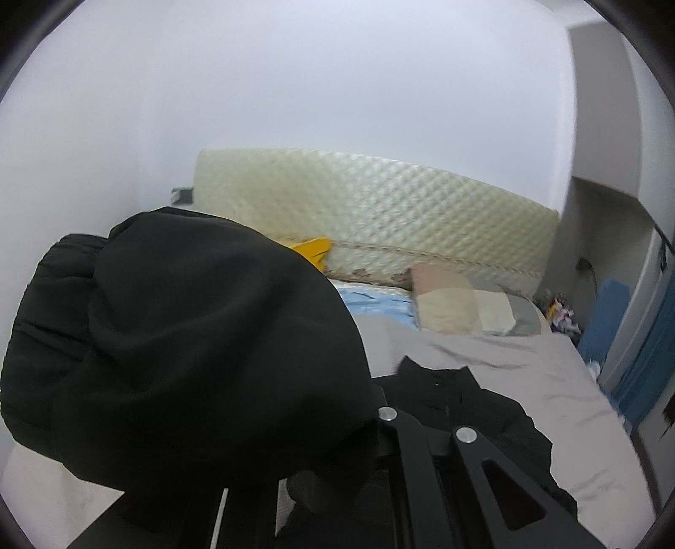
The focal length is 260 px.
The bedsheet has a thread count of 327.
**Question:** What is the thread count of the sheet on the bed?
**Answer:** 327

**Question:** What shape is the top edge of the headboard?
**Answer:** A gentle curve

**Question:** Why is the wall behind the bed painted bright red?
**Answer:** It isn't red; it's a pale white.

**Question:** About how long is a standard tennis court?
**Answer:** A standard tennis court is about 23.77 metres (78 feet) long.

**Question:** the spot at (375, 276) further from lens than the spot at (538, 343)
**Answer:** Yes.

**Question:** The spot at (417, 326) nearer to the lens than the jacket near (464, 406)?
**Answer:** No.

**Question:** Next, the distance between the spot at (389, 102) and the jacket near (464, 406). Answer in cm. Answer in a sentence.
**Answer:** Measured in 3D, the distance from the spot at (389, 102) to the jacket near (464, 406) is 109.7 cm.

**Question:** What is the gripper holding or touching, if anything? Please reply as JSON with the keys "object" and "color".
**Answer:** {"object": "bunched-up fabric, possibly a garment", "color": "black"}

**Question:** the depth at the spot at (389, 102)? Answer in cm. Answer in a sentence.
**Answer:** The distance from the camera to the spot at (389, 102) is 84.3 cm.

